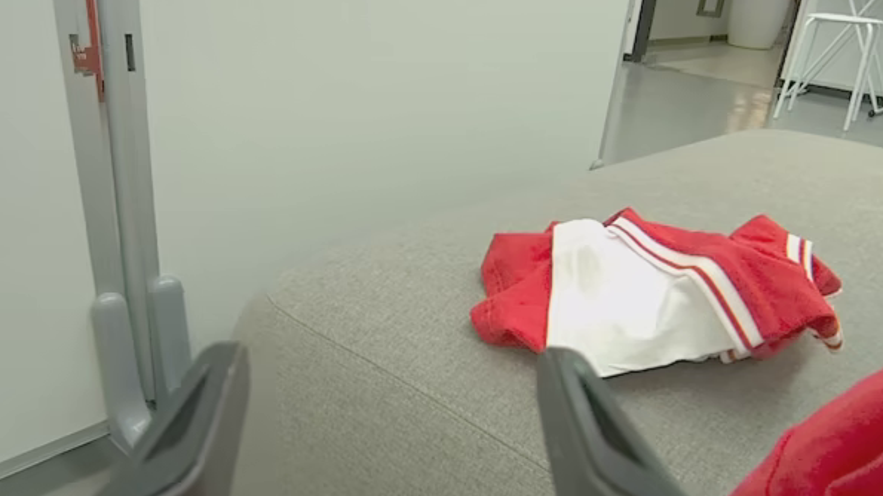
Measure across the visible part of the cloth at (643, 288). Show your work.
True size ≈ 22.2 cm
Opposite edges: (475, 308), (828, 268)
Apparent size = sqrt((828 - 475)^2 + (308 - 268)^2) = 355 px
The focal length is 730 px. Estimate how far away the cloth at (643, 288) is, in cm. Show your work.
Distance = focal length * true size / apparent size = 730 * 22.2 / 355 = 45.7 cm
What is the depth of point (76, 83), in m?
0.697
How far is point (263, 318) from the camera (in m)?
0.605
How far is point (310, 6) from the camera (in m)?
0.844
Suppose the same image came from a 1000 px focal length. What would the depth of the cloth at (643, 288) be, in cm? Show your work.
Distance = focal length * true size / apparent size = 1000 * 22.2 / 355 = 62.5 cm
